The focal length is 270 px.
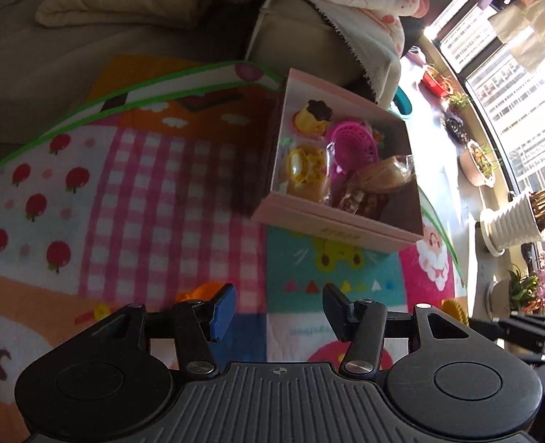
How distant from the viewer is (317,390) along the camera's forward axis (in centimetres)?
5.2

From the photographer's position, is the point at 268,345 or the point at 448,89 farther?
the point at 448,89

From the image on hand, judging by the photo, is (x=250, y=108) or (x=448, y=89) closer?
(x=250, y=108)

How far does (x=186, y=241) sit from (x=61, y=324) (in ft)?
0.521

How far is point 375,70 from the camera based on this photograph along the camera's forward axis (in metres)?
0.329

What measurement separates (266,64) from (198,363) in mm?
420

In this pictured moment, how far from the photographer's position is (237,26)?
1.724ft

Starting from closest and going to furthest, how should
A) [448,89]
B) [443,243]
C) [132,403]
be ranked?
[132,403], [443,243], [448,89]

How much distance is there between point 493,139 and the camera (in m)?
1.534

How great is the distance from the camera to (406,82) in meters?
1.693

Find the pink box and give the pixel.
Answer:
(328, 228)

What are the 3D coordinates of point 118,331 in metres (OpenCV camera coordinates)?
(-0.054, 0.038, 0.078)

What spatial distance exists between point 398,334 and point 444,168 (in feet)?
5.574

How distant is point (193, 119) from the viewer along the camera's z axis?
12.27 inches

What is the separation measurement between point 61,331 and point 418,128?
1.846m

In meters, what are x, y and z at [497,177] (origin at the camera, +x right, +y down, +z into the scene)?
(1.705, -0.344, 1.486)

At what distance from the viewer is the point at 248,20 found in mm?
547

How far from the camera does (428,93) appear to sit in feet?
5.839
